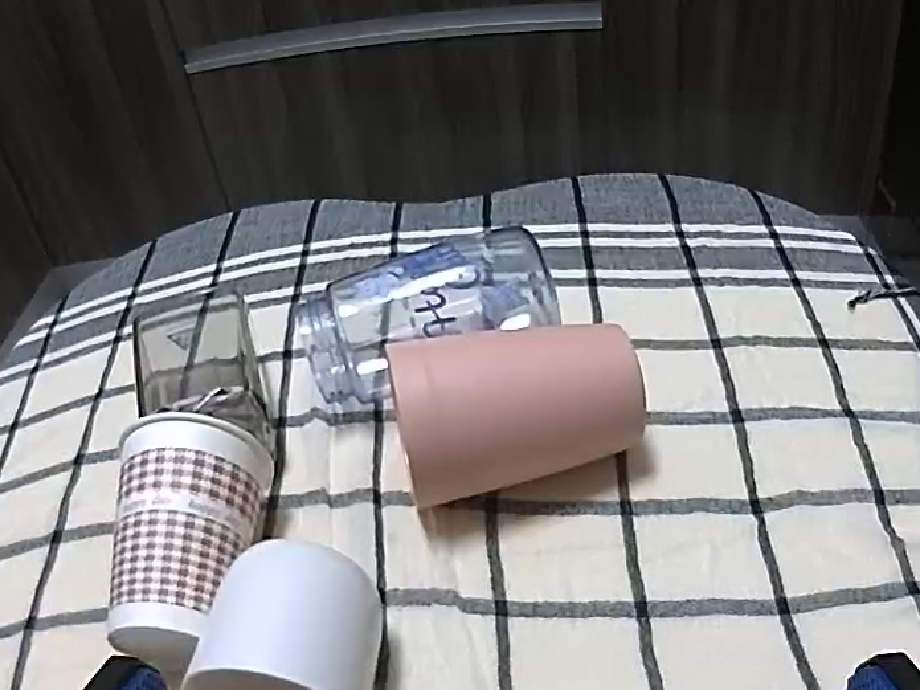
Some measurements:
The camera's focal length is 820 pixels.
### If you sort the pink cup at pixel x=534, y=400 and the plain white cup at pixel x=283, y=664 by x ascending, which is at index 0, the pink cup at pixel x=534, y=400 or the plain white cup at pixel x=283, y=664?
the plain white cup

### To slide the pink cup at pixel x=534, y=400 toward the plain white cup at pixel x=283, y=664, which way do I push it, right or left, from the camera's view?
left

